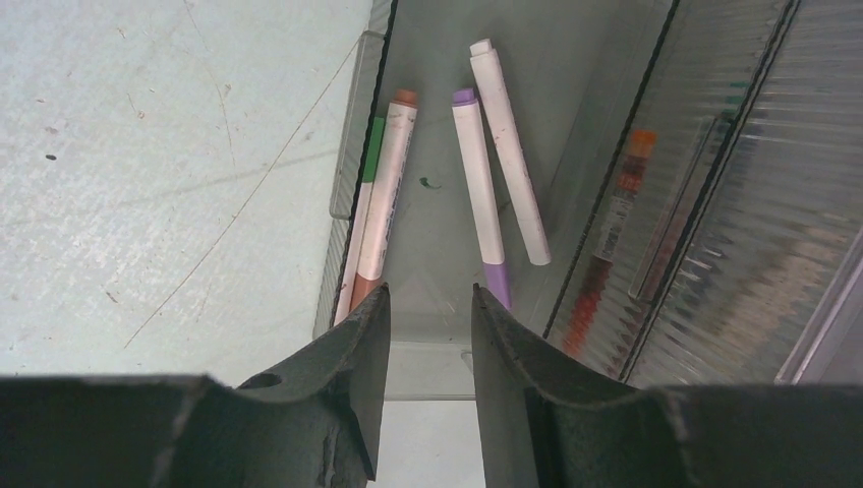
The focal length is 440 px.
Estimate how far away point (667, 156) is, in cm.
17.1
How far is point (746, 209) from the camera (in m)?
0.133
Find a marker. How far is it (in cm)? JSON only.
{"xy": [483, 55], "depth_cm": 20.2}
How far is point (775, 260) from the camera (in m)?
0.122
